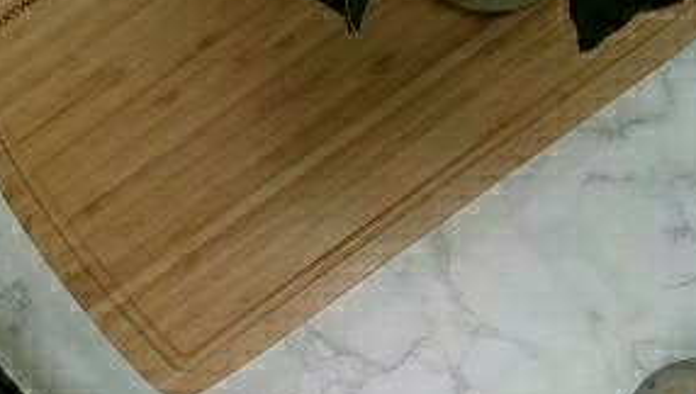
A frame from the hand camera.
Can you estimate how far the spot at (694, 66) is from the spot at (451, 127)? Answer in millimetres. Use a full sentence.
The estimated distance from the spot at (694, 66) to the spot at (451, 127) is 148 millimeters.
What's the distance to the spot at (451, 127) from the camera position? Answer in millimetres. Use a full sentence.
The spot at (451, 127) sits 434 millimeters from the camera.
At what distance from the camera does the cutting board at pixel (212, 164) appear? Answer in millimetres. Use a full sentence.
In this image, the depth of the cutting board at pixel (212, 164) is roughly 439 millimeters.
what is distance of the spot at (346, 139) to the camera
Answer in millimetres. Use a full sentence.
The estimated depth of the spot at (346, 139) from the camera is 436 millimeters.
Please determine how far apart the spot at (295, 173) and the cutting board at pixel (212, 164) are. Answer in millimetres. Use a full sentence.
Going straight from the spot at (295, 173) to the cutting board at pixel (212, 164) covers 49 millimeters.
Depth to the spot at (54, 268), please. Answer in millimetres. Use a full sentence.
In this image, the depth of the spot at (54, 268) is roughly 438 millimeters.
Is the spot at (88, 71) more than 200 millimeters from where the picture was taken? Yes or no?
Yes.
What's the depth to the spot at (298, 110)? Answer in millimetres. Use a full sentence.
From the lens, the spot at (298, 110) is about 439 millimeters away.
